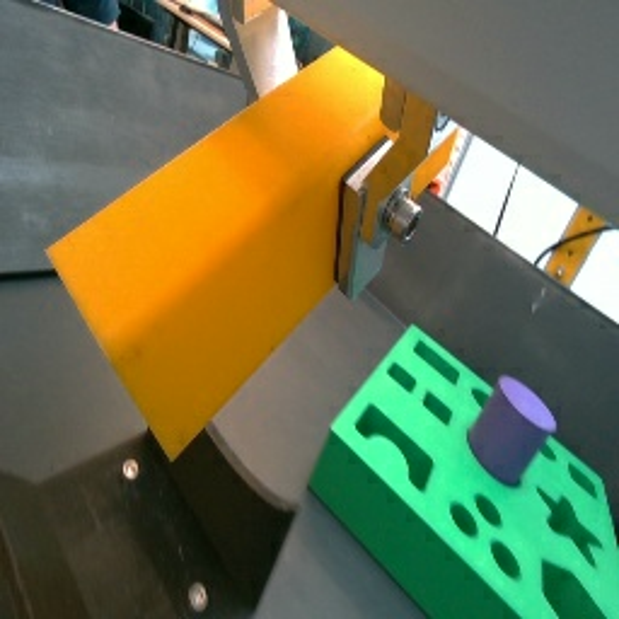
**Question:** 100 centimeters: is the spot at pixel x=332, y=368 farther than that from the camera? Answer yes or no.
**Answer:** no

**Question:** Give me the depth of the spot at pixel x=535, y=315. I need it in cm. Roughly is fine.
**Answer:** 50 centimeters

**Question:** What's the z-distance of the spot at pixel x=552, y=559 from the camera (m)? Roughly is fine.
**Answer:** 0.28 meters

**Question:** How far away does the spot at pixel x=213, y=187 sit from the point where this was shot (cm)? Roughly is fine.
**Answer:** 10 centimeters

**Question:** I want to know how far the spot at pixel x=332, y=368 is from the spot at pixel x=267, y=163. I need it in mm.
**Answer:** 338 millimeters

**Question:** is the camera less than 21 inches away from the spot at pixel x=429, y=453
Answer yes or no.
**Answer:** yes

